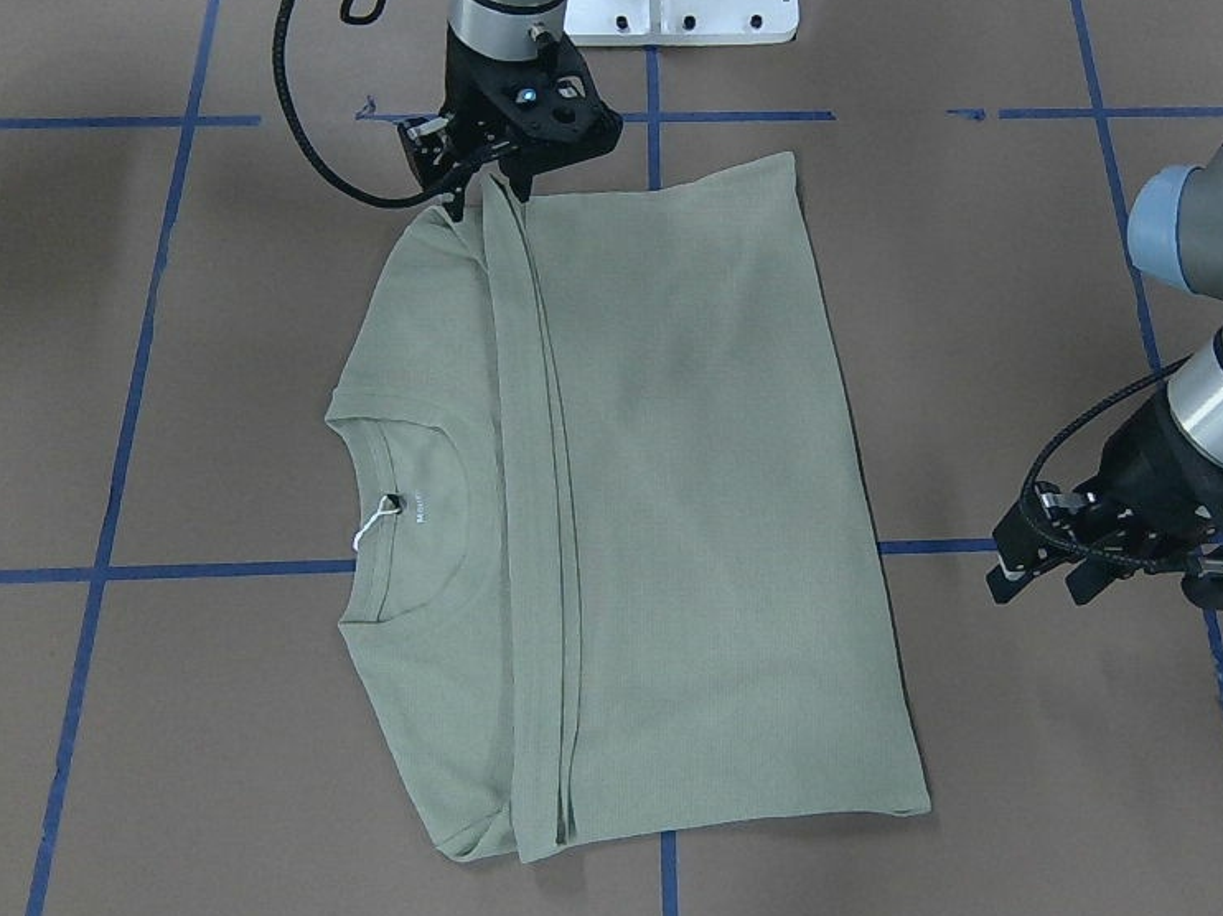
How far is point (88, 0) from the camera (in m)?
1.024
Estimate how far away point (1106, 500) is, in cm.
65.4
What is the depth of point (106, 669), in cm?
78.2
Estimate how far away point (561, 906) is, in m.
0.733
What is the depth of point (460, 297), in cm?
91.3
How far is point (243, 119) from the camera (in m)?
0.975
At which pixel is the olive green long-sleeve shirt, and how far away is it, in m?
(615, 554), 0.825 m
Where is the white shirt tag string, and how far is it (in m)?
(381, 509), 0.834 m
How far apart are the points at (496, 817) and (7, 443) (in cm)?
46.7
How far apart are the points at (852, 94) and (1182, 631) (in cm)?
53.1
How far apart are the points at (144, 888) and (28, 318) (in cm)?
44.5
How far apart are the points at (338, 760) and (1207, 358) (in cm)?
60.3
